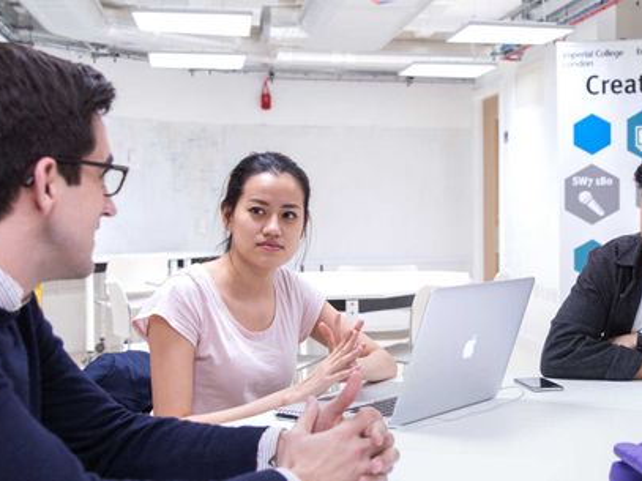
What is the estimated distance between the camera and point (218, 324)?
2344 mm

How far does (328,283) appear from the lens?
6062 mm

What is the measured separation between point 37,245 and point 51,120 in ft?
0.51

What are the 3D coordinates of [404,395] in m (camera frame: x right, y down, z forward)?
(0.17, 0.31, 1.91)

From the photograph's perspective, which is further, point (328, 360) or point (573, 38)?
point (573, 38)

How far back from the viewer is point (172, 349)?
2246 millimetres

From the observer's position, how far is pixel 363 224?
9880 millimetres

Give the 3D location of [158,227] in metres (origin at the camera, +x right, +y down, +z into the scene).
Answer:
(-1.50, -0.12, 9.36)

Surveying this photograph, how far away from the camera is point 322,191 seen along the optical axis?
32.2 feet

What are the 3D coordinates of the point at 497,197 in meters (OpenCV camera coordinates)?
(1.83, -0.44, 9.75)

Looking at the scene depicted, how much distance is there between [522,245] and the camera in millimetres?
8375

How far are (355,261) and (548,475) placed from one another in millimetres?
8322

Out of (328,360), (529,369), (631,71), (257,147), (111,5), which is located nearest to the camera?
(328,360)

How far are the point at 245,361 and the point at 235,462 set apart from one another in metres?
0.87

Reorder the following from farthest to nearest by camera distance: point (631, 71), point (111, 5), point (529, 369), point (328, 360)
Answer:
1. point (111, 5)
2. point (529, 369)
3. point (631, 71)
4. point (328, 360)

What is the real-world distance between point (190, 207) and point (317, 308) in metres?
6.90

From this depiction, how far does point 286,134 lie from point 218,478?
837cm

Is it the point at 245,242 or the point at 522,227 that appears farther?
the point at 522,227

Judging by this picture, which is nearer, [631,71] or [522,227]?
[631,71]

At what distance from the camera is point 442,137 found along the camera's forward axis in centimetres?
998

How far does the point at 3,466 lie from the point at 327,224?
8749 millimetres

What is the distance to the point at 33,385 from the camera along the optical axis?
143 cm

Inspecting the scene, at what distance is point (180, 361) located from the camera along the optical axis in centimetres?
225
